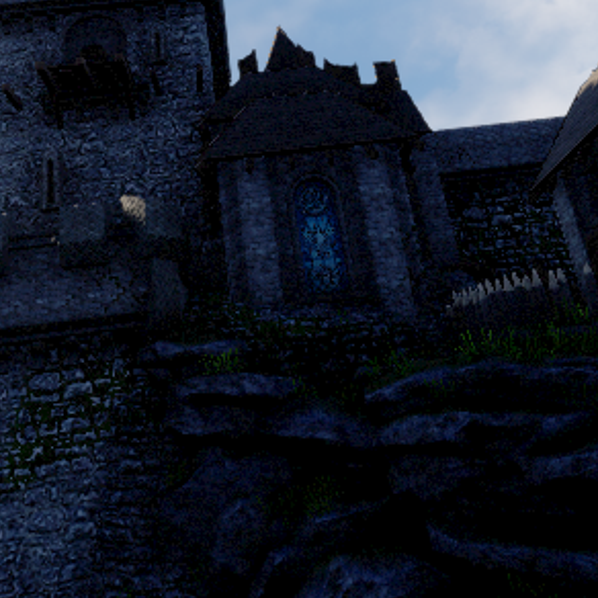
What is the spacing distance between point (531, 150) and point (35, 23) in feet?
84.1

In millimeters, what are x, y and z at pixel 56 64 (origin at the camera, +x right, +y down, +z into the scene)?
(-10698, -10368, 27200)

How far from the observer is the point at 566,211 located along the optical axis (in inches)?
900

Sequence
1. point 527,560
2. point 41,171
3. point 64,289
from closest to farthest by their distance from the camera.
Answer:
1. point 527,560
2. point 64,289
3. point 41,171

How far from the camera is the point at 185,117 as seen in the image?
2712 centimetres

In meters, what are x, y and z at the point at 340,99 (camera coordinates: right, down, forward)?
(1.50, -7.21, 22.64)

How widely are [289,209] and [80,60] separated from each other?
1134 centimetres

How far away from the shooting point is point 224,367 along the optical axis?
18.3 metres

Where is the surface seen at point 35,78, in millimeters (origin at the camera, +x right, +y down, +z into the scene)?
(-11578, -9721, 27217)

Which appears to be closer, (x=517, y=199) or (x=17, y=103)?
(x=17, y=103)

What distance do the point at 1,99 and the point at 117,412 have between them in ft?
53.2

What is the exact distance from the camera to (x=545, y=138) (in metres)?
34.6

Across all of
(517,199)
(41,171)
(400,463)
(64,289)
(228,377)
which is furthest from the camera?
(517,199)

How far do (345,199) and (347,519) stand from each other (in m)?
9.24

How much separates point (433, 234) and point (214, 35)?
15.1m

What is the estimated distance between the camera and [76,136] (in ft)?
87.7

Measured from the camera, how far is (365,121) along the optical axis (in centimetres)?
2142

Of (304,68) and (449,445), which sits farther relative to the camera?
(304,68)

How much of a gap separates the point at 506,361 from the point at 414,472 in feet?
10.3

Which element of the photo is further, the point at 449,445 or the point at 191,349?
the point at 191,349

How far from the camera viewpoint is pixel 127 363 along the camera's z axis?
1932cm

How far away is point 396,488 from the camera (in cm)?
1563

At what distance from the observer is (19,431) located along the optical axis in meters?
18.8
